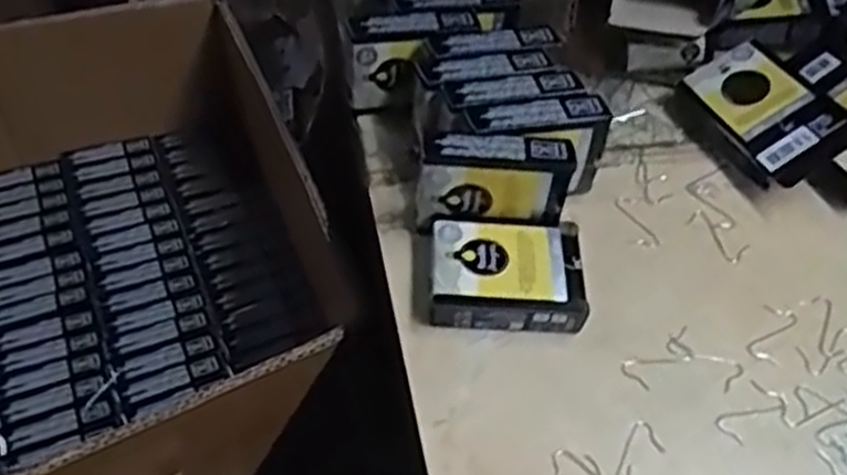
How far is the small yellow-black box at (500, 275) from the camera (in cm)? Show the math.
Edge pixels: (430, 275), (583, 275)
Physical span ≈ 7.4 cm
Apparent span = 583 - 430 = 153 px
Focal length ≈ 840 px
Distance = focal length * physical span / apparent span = 840 * 7.4 / 153 = 40.6 cm
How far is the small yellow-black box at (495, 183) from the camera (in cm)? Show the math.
Edge pixels: (416, 183), (569, 183)
Physical span ≈ 7.5 cm
Apparent span = 569 - 416 = 153 px
Distance = focal length * physical span / apparent span = 840 * 7.5 / 153 = 41.2 cm
